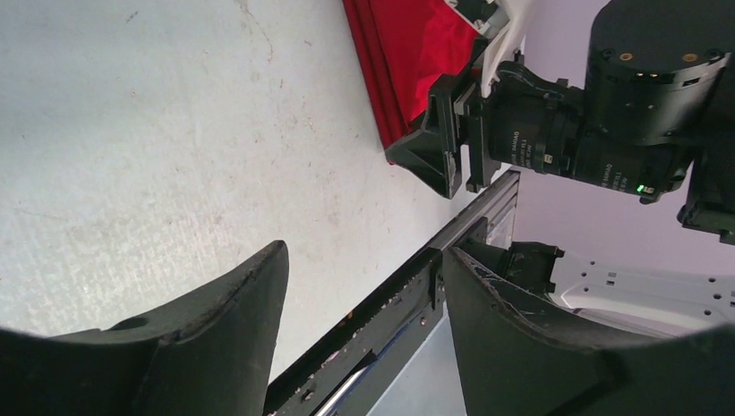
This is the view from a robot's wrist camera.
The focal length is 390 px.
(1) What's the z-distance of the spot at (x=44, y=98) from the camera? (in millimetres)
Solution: approx. 156mm
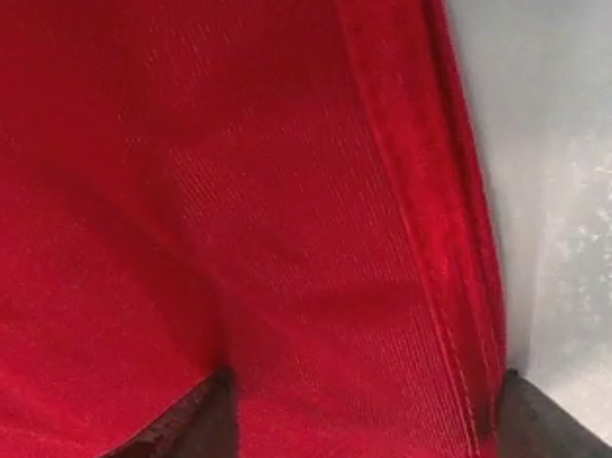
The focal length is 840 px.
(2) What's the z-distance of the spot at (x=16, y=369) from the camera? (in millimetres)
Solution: approx. 150mm
